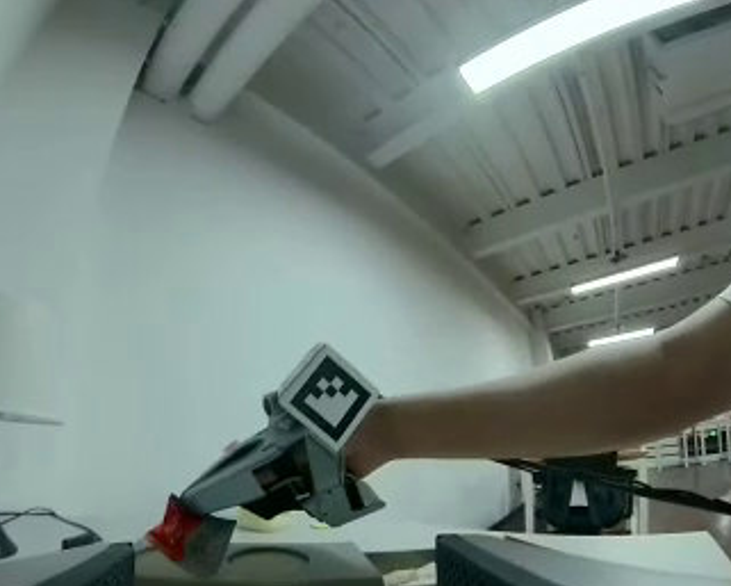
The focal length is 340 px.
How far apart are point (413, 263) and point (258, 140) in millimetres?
1353

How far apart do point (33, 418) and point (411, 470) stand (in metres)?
2.055

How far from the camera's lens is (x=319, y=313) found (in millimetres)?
1676

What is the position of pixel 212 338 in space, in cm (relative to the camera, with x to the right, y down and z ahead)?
(-56.2, 15.9, 118.2)

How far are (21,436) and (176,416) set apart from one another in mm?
545

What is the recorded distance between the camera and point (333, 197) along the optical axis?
2.029 m

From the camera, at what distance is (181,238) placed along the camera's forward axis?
1200 mm

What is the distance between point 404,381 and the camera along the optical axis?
2.102 m

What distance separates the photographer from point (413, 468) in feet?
6.538

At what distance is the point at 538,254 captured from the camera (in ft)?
12.966

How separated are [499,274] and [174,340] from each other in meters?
3.932

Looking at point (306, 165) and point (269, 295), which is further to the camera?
point (306, 165)

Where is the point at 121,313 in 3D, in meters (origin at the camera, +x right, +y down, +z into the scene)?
(-0.780, 0.040, 0.934)

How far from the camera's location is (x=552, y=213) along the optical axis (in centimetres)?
301.5

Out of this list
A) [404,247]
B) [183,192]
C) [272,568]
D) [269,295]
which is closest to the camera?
[272,568]

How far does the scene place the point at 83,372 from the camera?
2.538 ft

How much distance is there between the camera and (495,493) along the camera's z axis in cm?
297.3

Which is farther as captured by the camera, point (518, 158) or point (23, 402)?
point (518, 158)

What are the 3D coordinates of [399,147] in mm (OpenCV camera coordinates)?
(236, -929, 2227)

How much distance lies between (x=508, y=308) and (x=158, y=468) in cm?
417.5

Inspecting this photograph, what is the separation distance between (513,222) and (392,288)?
5.433ft

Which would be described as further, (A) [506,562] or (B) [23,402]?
(B) [23,402]

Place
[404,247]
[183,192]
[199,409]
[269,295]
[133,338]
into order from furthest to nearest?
[404,247] → [269,295] → [183,192] → [199,409] → [133,338]
